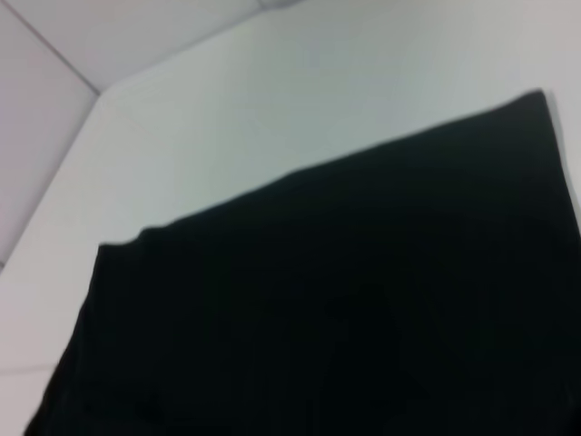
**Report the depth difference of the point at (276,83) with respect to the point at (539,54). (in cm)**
23.0 centimeters

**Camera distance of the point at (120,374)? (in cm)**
53.5 centimeters

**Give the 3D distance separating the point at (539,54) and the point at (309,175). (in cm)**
23.5 centimeters

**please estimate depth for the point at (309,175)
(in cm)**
55.8 centimeters

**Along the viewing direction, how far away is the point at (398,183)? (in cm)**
48.2 centimeters

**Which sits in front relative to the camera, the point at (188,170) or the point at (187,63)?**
the point at (188,170)

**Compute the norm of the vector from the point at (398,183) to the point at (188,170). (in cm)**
32.0 centimeters

